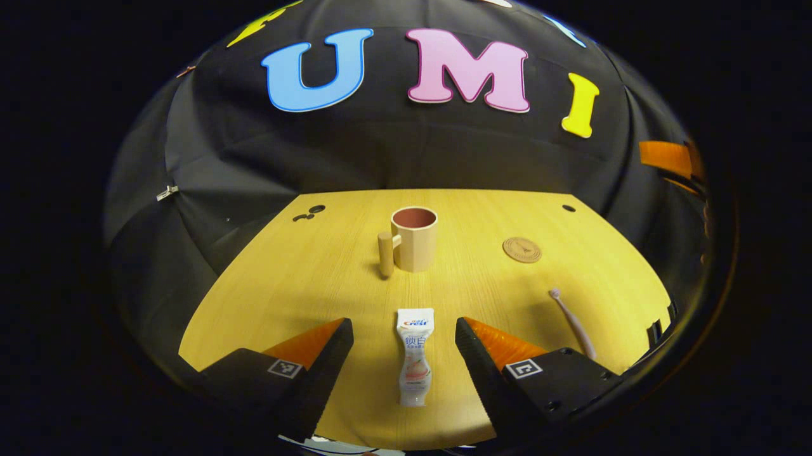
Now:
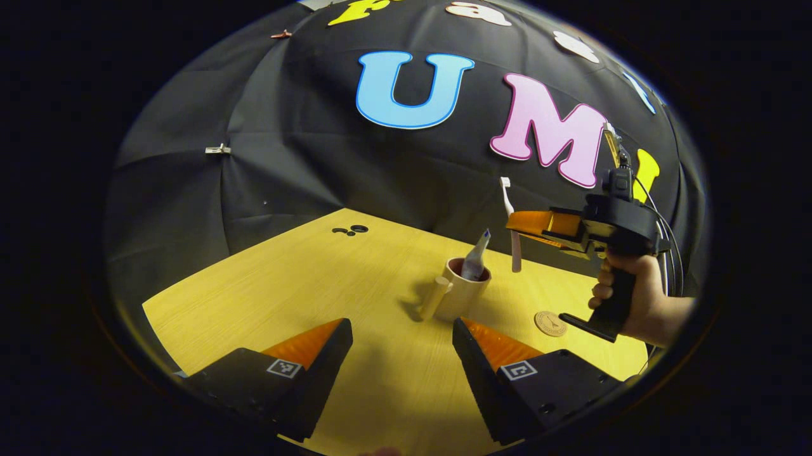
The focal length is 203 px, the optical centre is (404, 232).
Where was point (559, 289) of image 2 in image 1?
[525, 211]
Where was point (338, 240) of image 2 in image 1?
[300, 227]
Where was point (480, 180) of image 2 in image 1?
[411, 130]
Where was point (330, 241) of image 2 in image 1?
[294, 230]
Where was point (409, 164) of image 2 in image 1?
[338, 137]
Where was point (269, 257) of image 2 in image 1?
[248, 264]
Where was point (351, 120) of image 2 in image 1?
[273, 116]
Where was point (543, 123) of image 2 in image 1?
[457, 65]
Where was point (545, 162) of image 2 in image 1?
[470, 98]
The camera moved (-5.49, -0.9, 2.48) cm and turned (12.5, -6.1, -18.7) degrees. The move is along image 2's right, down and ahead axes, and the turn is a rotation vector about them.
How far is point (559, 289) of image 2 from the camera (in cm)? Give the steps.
Same point in image 1: (525, 211)
Lens distortion: too large to triangulate
Depth by eye ~ 42.0 cm
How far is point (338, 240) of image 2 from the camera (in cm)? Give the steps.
Same point in image 1: (300, 227)
Lens distortion: too large to triangulate
Depth by eye ~ 48.2 cm
